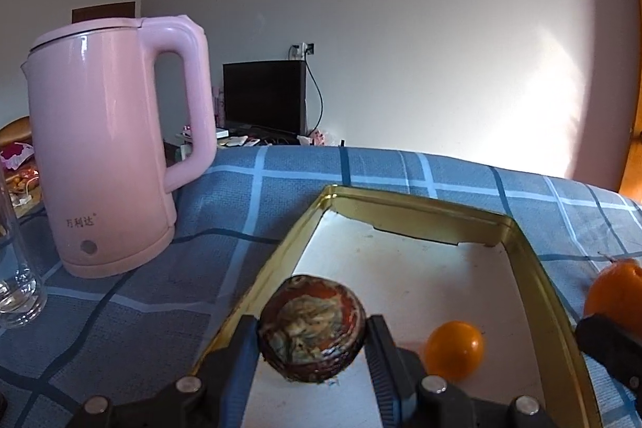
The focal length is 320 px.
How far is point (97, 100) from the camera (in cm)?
19.5
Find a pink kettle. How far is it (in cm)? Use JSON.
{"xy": [98, 144], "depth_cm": 21.0}
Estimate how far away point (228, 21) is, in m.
1.952
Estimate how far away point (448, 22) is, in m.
1.054
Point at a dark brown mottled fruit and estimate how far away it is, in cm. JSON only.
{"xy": [310, 333], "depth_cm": 10.3}
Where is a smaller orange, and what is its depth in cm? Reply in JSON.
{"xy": [452, 351], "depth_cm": 15.7}
